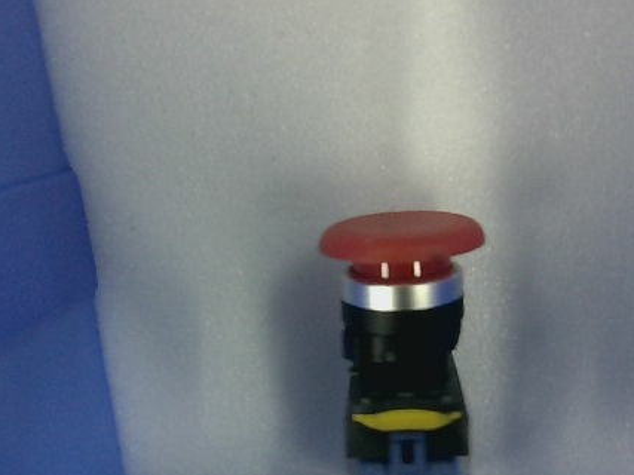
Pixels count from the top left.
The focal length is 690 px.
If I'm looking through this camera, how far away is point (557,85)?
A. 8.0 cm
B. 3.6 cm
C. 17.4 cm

C. 17.4 cm

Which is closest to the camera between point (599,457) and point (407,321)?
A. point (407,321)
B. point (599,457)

A. point (407,321)

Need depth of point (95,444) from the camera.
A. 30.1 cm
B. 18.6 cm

B. 18.6 cm

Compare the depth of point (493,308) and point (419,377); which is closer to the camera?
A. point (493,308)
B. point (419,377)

B. point (419,377)

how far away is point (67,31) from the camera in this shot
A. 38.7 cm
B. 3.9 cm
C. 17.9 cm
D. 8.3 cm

C. 17.9 cm

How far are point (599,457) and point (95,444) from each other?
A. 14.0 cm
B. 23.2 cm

A. 14.0 cm

